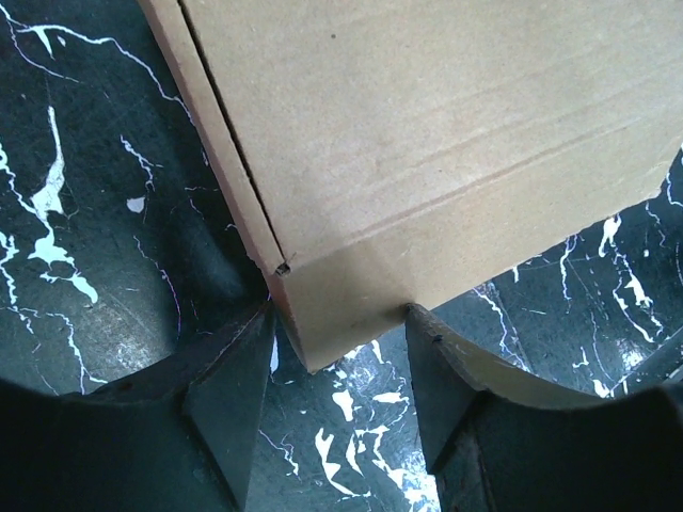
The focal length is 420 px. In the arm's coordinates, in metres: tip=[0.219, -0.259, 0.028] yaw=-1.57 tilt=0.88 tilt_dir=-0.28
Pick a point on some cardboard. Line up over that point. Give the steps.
Cardboard: at (403, 148)
Where the gripper would land: (337, 313)
Gap right in the picture ≈ 0.009 m
Gap up in the picture ≈ 0.052 m
Picture right, in the arm's axes = (cos(yaw), sin(yaw)) = (cos(-1.57), sin(-1.57)) = (0.001, -1.000)
Picture up, in the arm's axes = (-sin(yaw), cos(yaw)) = (1.000, 0.001)
Move = gap right · picture right + gap up · picture up = 0.009 · (0.001, -1.000) + 0.052 · (1.000, 0.001) = (0.052, -0.009) m
Goal = tip + move = (0.219, -0.259) + (0.052, -0.009) = (0.271, -0.268) m
Length of the move = √(0.052² + (-0.009)²) = 0.053 m
Already lined up (within 0.02 m)? 0.053 ≥ 0.02, so no
